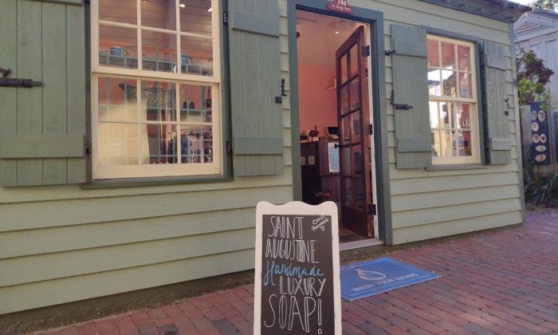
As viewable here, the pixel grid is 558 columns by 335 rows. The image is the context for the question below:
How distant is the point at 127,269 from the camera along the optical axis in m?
2.60

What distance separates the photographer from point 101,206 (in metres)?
2.54

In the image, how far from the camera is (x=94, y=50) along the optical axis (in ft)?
8.49

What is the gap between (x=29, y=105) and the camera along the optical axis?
2.32m

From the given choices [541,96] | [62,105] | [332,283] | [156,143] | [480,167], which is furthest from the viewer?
[541,96]

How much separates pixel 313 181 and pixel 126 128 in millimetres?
3690

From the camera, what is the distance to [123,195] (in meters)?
2.61

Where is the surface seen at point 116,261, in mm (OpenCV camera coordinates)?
(-1136, 656, 2562)

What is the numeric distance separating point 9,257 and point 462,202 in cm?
441

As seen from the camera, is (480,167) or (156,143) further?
(480,167)

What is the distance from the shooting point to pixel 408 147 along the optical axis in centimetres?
394

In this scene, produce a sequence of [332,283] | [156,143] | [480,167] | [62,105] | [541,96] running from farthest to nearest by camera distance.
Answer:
[541,96] → [480,167] → [156,143] → [62,105] → [332,283]

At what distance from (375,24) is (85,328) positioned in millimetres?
3744

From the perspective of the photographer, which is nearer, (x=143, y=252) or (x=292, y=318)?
(x=292, y=318)

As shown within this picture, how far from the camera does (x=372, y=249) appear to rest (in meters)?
3.76

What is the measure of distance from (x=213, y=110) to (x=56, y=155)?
1.18 metres

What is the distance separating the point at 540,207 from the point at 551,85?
289 centimetres

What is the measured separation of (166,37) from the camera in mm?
2902

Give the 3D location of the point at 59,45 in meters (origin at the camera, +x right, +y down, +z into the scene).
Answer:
(-1.44, -0.80, 2.41)

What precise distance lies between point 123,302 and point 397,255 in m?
2.61

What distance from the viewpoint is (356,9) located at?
3.75m

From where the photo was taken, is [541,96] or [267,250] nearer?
[267,250]

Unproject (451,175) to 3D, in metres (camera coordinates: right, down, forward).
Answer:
(2.03, 0.09, 4.29)
